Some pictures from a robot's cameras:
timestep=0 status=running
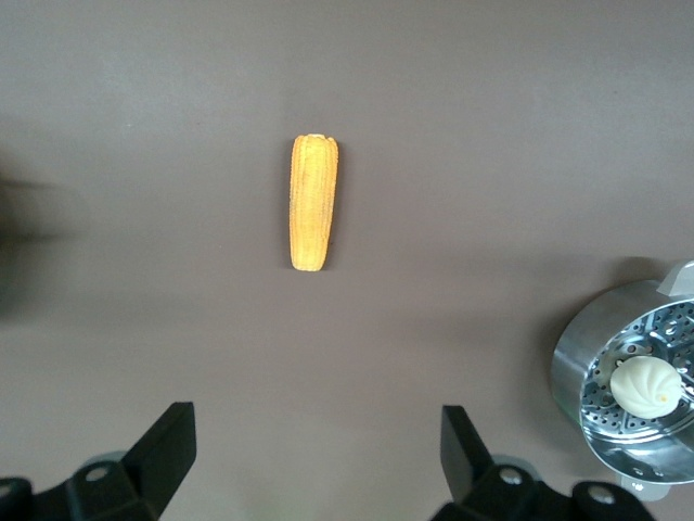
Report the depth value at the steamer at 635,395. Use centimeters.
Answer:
52.6
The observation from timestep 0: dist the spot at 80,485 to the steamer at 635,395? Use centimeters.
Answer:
61.4
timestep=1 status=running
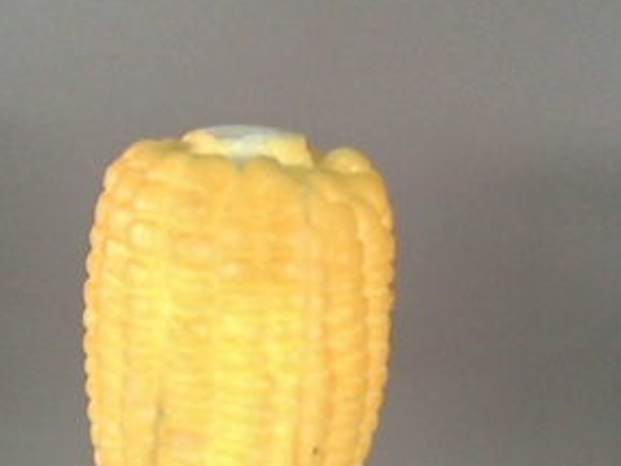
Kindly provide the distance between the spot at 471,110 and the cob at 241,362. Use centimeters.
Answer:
33.8
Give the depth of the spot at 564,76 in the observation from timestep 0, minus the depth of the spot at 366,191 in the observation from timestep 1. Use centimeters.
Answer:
34.0
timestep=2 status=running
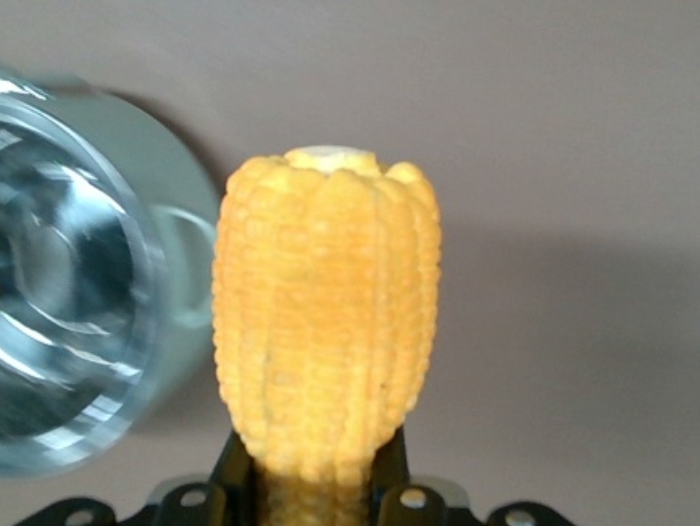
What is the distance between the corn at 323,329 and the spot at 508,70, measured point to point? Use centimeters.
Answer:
36.3
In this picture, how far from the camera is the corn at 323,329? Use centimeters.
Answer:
12.0
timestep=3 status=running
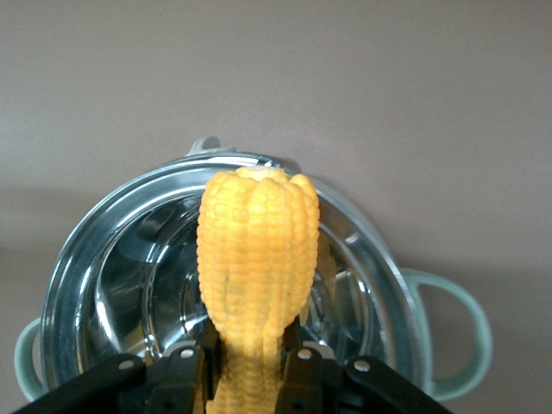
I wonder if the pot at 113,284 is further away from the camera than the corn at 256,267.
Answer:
yes
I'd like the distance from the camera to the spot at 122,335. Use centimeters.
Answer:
25.5
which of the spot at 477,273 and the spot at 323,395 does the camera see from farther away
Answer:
spot at 477,273
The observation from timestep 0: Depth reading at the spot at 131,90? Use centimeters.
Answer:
47.7
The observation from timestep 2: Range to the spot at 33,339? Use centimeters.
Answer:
47.4
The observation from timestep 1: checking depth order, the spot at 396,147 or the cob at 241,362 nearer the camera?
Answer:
cob at 241,362
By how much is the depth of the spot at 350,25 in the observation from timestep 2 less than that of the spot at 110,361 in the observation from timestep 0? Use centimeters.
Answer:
12.3
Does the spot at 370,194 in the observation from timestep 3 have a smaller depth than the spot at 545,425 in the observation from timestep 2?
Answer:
yes
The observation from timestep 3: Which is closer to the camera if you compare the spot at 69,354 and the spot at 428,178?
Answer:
spot at 69,354
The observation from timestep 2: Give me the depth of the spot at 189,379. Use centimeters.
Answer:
51.7
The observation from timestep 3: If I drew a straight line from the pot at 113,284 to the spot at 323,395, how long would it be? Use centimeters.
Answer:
19.7
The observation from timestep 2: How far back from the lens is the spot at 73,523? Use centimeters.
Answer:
11.1
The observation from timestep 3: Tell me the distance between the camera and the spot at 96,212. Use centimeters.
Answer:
20.9
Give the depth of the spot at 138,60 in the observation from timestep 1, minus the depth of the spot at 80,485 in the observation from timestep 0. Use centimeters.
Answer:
33.7
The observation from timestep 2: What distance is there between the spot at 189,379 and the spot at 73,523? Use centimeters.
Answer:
41.7
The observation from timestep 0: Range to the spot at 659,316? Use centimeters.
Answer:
53.0
